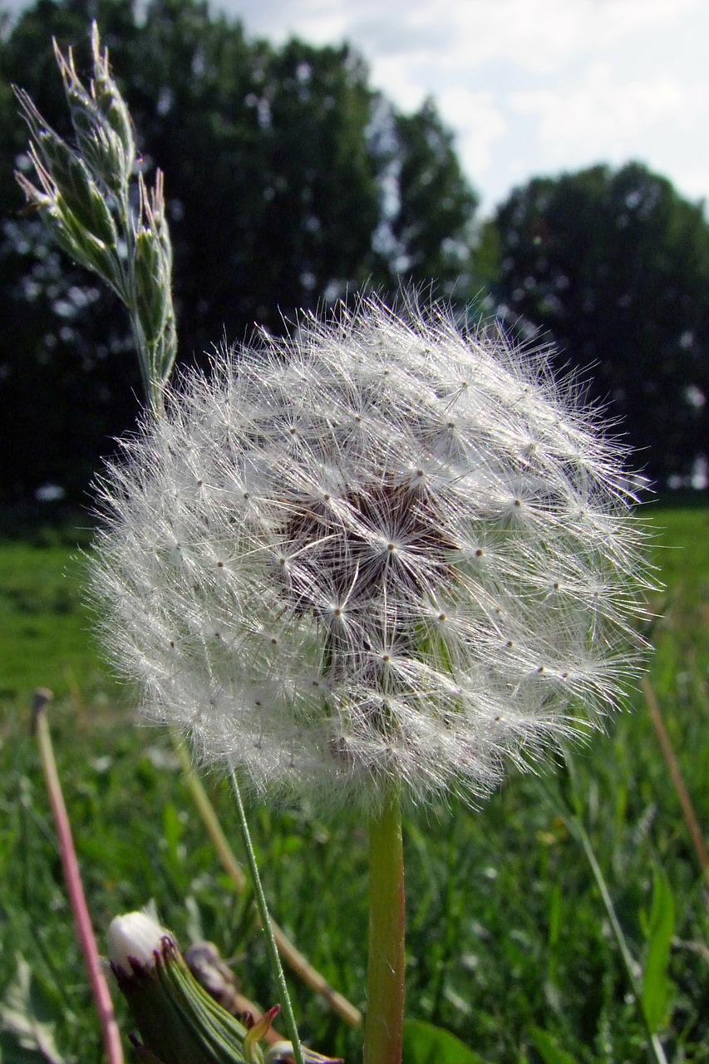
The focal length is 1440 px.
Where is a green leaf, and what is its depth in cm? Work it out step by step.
Position in the image: (659, 953)
Endpoints: (652, 1032), (663, 874)
Size in the image = sqrt((663 - 652)**2 + (1032 - 874)**2) = 158 px
Real size ~ 2.2 cm
Depth = focal length * real size / size in the image = 1440 * 2.2 / 158 = 20.1 cm
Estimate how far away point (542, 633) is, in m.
0.179
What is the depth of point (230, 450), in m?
0.185
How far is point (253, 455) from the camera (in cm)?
18.2
